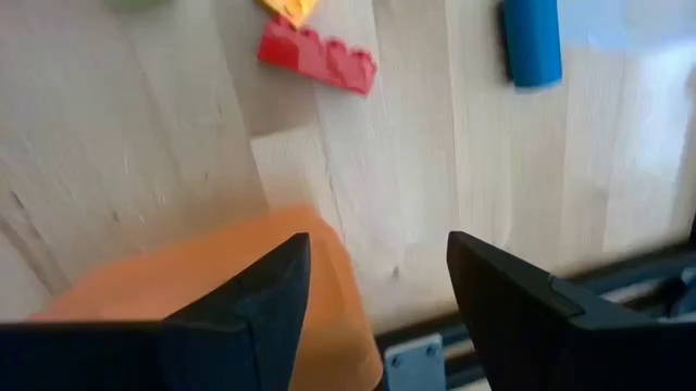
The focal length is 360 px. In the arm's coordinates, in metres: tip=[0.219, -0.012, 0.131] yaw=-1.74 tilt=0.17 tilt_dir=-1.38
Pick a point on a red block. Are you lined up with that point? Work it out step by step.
Red block: pixel (294, 49)
Going straight down, the gripper lands at: (329, 162)
Gap right in the picture ≈ -0.022 m
Gap up in the picture ≈ 0.069 m
Picture right, in the arm's axes = (cos(yaw), sin(yaw)) = (cos(-1.74), sin(-1.74)) = (-0.168, -0.986)
Picture up, in the arm's axes = (-sin(yaw), cos(yaw)) = (0.986, -0.168)
Move = gap right × picture right + gap up × picture up = -0.022 × (-0.168, -0.986) + 0.069 × (0.986, -0.168) = (0.072, 0.010) m
Target = tip + move = (0.219, -0.012) + (0.072, 0.010) = (0.291, -0.002) m
Length of the move = √(0.072² + 0.010²) = 0.073 m
Lined up (within 0.02 m)? 0.073 ≥ 0.02, so no
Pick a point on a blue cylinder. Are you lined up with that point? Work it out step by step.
Blue cylinder: pixel (539, 60)
Going straight down, the gripper lands at: (329, 162)
Gap right in the picture ≈ 0.133 m
Gap up in the picture ≈ 0.067 m
Picture right, in the arm's axes = (cos(yaw), sin(yaw)) = (cos(-1.74), sin(-1.74)) = (-0.168, -0.986)
Picture up, in the arm's axes = (-sin(yaw), cos(yaw)) = (0.986, -0.168)
Move = gap right × picture right + gap up × picture up = 0.133 × (-0.168, -0.986) + 0.067 × (0.986, -0.168) = (0.044, -0.142) m
Target = tip + move = (0.219, -0.012) + (0.044, -0.142) = (0.263, -0.154) m
Length of the move = √(0.044² + (-0.142)²) = 0.149 m
Lined up (within 0.02 m)? 0.149 ≥ 0.02, so no
